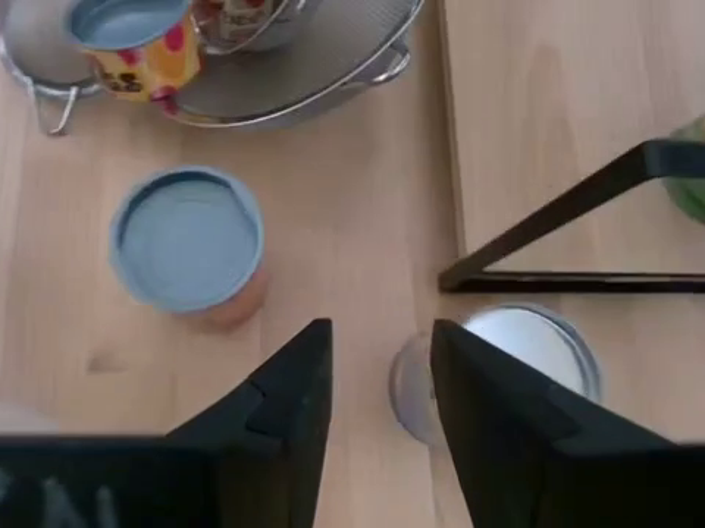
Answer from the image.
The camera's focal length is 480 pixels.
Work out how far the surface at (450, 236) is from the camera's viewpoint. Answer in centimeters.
30.7 cm, roughly.
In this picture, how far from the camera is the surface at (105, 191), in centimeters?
Its depth is about 28.4 cm.
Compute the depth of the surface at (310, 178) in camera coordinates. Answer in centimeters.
It's 30.4 cm away.
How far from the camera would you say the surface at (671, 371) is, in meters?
0.304 m.
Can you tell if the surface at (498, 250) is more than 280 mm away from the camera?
no
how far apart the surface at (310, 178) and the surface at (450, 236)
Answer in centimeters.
Just about 9.7 cm.
